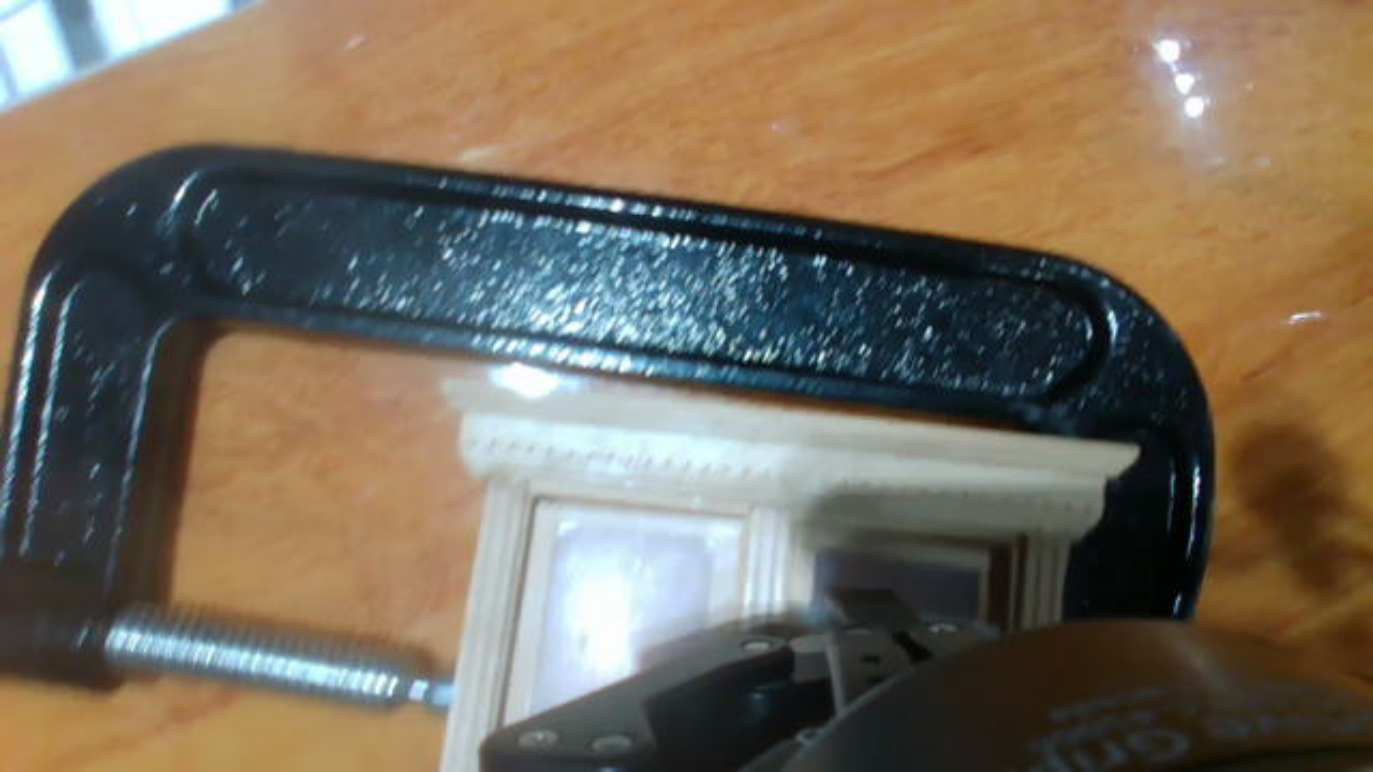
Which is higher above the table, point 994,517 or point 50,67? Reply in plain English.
It's point 994,517.
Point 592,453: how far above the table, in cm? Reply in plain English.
It's 2.6 centimetres up.
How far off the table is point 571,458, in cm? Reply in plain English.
Its height is 2.5 centimetres.
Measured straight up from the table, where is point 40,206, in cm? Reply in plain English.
It's 0.0 centimetres up.
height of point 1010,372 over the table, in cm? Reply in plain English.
It's 1.5 centimetres up.
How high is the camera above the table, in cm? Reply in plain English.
The camera is at 25.2 centimetres.
